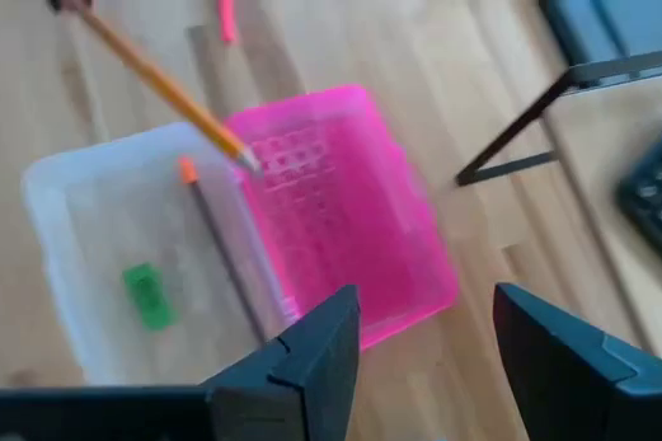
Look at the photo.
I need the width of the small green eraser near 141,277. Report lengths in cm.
Roughly 2.3 cm.
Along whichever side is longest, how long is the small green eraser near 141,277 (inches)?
2.0 in end to end.
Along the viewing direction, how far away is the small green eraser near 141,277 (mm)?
The small green eraser near 141,277 sits about 309 mm away.
